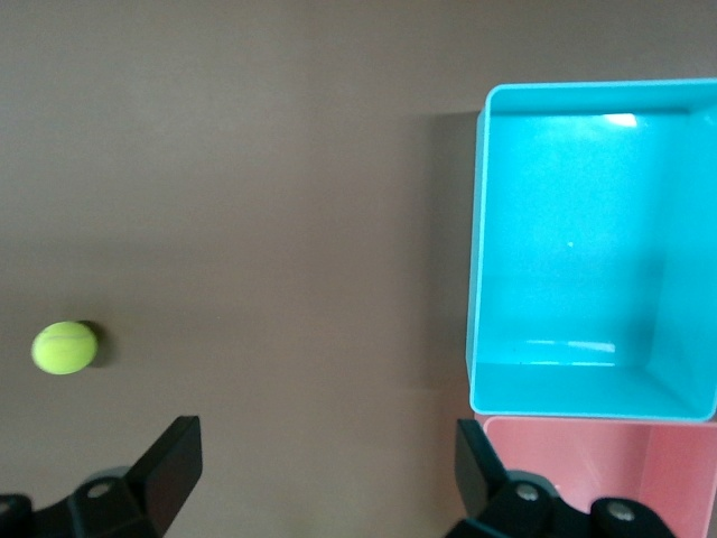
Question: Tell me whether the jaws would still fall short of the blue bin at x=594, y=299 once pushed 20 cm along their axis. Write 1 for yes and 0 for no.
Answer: 1

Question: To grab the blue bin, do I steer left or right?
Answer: right

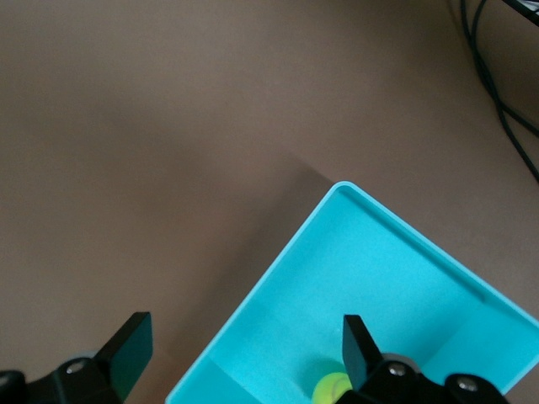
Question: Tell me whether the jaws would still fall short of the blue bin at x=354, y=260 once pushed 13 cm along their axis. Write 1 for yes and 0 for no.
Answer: 1

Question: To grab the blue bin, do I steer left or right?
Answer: right

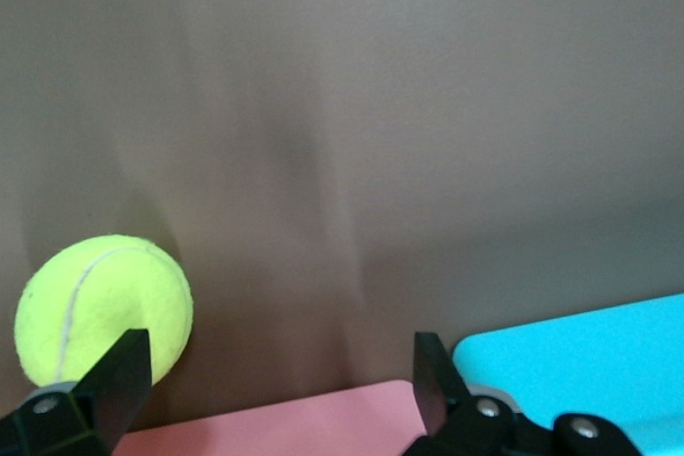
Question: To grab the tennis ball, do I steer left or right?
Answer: left

